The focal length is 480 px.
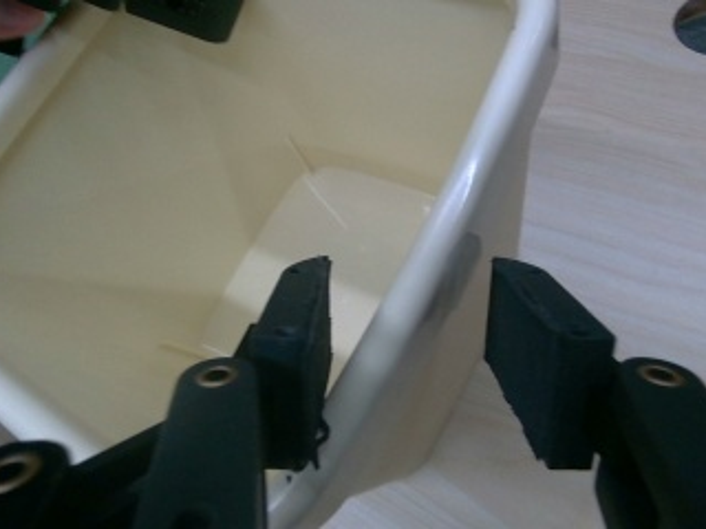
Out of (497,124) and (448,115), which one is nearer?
(497,124)

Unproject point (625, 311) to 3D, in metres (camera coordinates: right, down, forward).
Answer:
(0.123, 0.021, 0.212)

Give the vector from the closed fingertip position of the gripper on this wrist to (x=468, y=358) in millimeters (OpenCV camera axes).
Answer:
(35, 32, 85)

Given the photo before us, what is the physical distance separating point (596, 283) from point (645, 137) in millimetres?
85

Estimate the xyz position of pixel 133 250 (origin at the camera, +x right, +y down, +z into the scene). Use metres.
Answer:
(-0.101, -0.007, 0.223)

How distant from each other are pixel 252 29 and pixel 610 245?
0.194 meters

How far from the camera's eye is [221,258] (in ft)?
0.882

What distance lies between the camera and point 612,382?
6.8 cm

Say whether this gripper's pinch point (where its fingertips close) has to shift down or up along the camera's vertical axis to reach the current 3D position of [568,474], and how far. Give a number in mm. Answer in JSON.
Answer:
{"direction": "down", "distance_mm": 81}

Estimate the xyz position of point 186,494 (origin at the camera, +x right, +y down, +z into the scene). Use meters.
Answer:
(-0.017, 0.024, 0.050)

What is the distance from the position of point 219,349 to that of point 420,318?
20.4cm

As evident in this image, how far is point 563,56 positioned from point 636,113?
0.057 metres

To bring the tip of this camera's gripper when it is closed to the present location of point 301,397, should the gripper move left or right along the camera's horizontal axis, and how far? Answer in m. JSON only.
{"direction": "left", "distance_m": 0.021}

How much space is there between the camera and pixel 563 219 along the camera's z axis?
0.237 metres

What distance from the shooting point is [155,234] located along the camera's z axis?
0.231 meters

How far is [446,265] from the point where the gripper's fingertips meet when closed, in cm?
2.8

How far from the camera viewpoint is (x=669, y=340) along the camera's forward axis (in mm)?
201

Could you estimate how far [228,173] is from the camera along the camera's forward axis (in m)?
0.253

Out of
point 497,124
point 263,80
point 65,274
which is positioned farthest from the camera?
point 263,80

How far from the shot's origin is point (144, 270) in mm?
231

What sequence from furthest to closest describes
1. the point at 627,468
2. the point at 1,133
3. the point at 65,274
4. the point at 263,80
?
the point at 263,80 → the point at 65,274 → the point at 1,133 → the point at 627,468

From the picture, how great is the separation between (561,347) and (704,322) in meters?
0.178

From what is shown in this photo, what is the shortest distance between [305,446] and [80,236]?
0.170 m

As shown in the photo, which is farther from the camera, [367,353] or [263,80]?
[263,80]

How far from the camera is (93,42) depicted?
0.180 m

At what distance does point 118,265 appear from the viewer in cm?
22.0

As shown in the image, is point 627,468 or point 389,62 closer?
point 627,468
